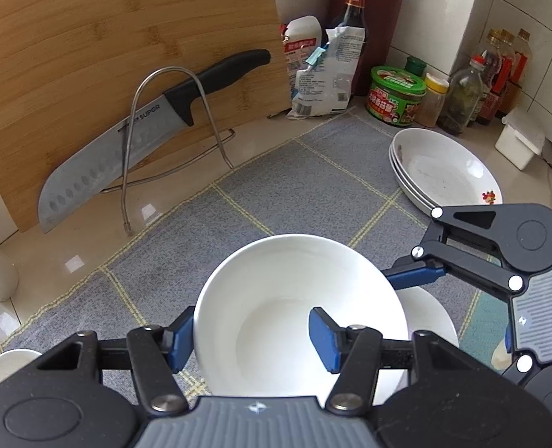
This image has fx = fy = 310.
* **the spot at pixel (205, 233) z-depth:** 30.0 cm.
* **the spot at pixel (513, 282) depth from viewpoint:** 10.9 cm.
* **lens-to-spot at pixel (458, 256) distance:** 13.9 cm.
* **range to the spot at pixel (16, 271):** 23.6 cm.
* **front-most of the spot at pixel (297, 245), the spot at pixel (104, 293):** The spot at pixel (297, 245).
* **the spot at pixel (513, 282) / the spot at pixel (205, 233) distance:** 26.4 cm.
